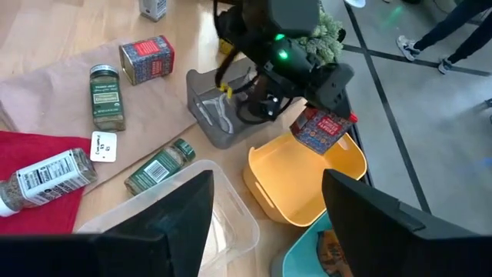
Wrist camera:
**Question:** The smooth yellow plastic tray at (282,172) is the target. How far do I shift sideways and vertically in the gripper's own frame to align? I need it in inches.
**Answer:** 2.2 in right / 6.8 in down

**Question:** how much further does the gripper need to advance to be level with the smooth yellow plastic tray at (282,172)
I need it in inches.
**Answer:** 12.9 in

